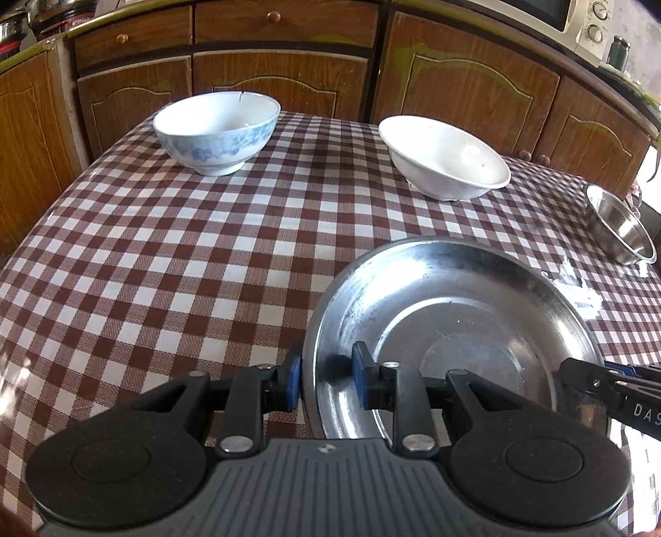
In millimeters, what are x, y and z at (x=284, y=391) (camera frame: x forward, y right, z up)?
(101, -15, -38)

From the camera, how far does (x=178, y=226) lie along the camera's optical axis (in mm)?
235

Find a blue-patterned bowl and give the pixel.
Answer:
(215, 132)

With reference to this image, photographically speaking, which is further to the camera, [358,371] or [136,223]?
[136,223]

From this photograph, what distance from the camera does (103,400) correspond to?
0.137 m

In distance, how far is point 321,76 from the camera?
0.512 m

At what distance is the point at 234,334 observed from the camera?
0.182 m

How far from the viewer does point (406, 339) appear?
184 mm

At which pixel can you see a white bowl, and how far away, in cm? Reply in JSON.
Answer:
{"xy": [444, 157], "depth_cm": 33.9}

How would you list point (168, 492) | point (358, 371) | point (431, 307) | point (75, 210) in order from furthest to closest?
point (75, 210) > point (431, 307) > point (358, 371) > point (168, 492)

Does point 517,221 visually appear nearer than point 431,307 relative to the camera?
No

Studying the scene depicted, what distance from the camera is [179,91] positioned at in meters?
0.527

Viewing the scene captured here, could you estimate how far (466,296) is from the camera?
0.204m

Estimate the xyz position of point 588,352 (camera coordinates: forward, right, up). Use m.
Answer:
(0.152, 0.180, -0.049)

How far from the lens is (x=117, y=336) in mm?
166

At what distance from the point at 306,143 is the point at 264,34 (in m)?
0.338

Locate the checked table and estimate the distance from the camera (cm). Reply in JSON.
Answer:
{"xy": [165, 248], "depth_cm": 21.9}

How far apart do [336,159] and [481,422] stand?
321mm

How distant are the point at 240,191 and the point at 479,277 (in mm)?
223

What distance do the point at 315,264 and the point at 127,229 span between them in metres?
0.171
